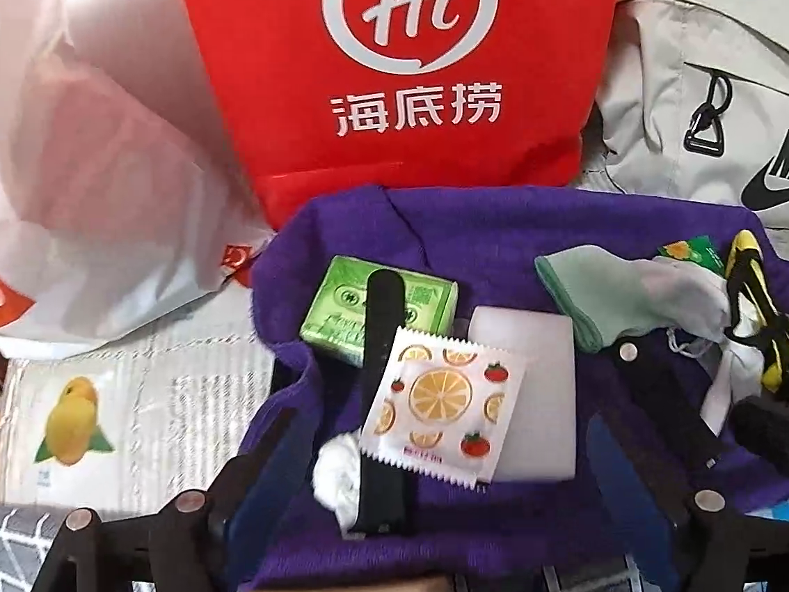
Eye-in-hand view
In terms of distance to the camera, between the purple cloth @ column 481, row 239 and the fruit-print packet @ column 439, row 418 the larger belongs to the purple cloth.
